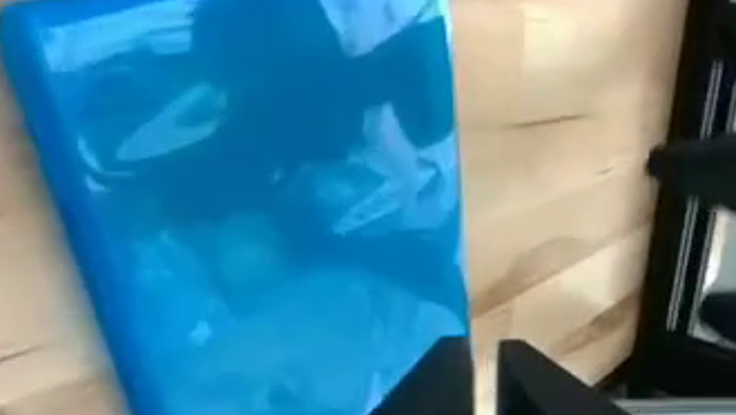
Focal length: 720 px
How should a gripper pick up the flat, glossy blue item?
Grip it gently by an edge, since its shiny surface may be slippery.
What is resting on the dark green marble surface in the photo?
The surface isn't dark green marble but pale wood, and a glossy blue item is resting on it.
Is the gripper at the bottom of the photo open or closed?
Nearly closed, with a narrow gap
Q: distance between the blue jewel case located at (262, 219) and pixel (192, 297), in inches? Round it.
1
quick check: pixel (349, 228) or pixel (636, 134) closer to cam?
pixel (349, 228)
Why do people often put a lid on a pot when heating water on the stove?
The lid traps heat and steam, so the water boils sooner.
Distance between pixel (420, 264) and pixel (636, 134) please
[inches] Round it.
8
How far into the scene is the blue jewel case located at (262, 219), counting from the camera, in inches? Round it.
8
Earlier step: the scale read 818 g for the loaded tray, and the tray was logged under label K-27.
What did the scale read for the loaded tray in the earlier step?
The scale read 818 g for the loaded tray.
